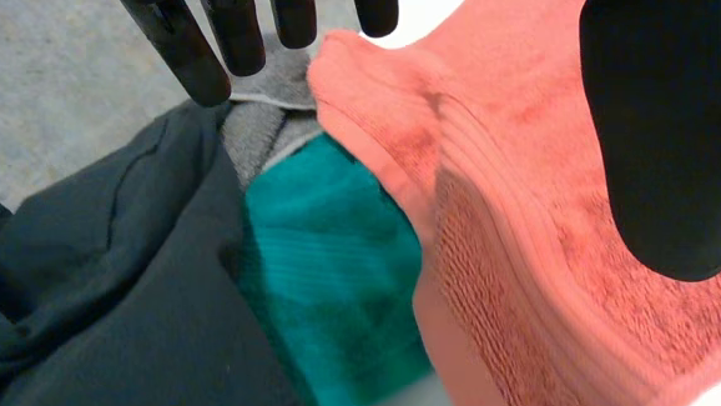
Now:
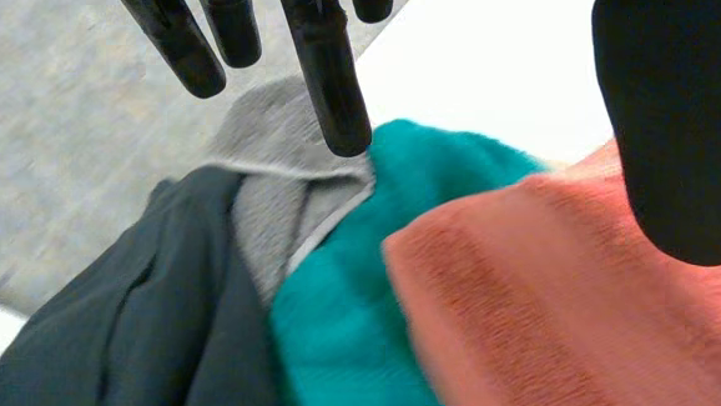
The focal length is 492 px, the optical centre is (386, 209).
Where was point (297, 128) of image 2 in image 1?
[284, 68]
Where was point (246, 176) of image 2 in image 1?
[236, 103]
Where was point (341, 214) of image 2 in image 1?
[309, 137]
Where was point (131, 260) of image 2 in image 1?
[136, 148]
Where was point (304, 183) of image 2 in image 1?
[283, 111]
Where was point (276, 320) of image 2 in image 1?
[248, 197]
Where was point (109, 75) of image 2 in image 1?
[121, 28]
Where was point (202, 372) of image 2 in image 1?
[191, 204]
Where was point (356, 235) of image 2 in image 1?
[319, 148]
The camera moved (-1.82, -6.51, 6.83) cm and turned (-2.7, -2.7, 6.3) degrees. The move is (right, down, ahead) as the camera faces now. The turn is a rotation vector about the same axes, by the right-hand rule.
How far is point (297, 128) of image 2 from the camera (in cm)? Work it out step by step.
In image 1: (284, 68)
Lens distortion: small
Corrected for the turn = (284, 68) rotated by (2.7, 2.7, -6.3) degrees = (291, 55)
Parallax in y = 55 − 128 = -73 px
Pixels from centre = 55 − 209 = -154 px
Depth = (focal length × move down − pixels from centre × move ahead) ÷ parallax = (492 × (-6.51) − (-154) × 6.83) ÷ (-73) = (-3202.92 − (-1051.82)) ÷ (-73) = -2151.1 ÷ (-73) = 29.5 cm
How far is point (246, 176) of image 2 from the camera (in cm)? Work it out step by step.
In image 1: (236, 103)
Lens distortion: small
Corrected for the turn = (236, 103) rotated by (2.7, 2.7, -6.3) degrees = (248, 96)
Parallax in y = 96 − 176 = -80 px
Pixels from centre = 96 − 209 = -113 px
Depth = (focal length × move down − pixels from centre × move ahead) ÷ parallax = (492 × (-6.51) − (-113) × 6.83) ÷ (-80) = (-3202.92 − (-771.79)) ÷ (-80) = -2431.13 ÷ (-80) = 30.4 cm
